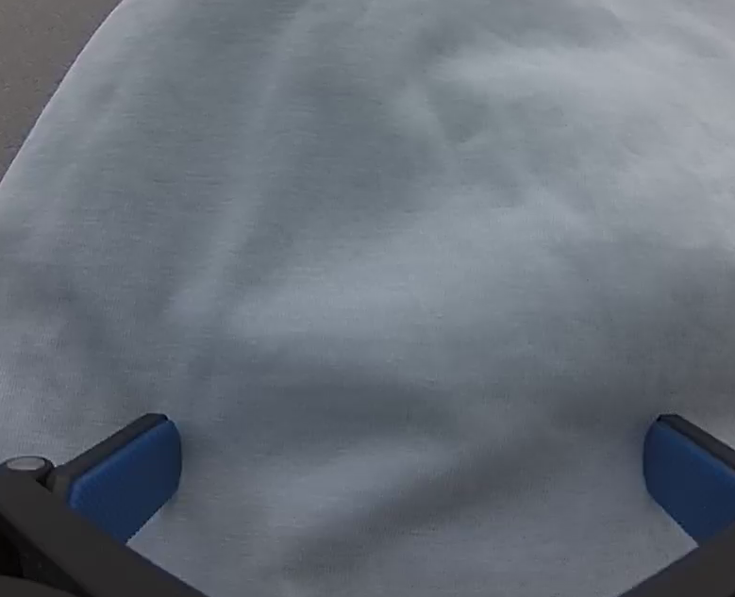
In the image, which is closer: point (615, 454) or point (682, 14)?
point (615, 454)

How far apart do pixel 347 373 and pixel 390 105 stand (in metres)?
0.06

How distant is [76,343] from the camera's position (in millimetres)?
149

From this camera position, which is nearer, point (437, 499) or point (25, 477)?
point (25, 477)

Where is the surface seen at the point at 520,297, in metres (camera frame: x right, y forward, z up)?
(0.031, 0.143, 0.000)

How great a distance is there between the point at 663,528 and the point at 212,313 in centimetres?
10.9

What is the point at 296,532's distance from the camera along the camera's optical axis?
14.4 cm

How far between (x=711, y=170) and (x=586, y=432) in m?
0.07

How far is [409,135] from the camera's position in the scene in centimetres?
15.5

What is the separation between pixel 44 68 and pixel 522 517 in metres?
0.19

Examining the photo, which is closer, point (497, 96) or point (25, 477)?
point (25, 477)

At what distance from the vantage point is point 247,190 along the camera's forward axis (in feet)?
0.51

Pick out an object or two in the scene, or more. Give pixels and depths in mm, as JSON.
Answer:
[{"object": "light blue cotton T-shirt", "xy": [556, 99], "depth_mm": 157}]

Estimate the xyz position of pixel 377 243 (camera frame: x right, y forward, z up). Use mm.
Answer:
(2, 151, 12)

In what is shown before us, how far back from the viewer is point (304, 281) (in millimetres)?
150

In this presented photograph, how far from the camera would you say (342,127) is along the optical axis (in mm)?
155

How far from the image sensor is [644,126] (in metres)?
0.16

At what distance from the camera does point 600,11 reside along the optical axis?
17.7cm
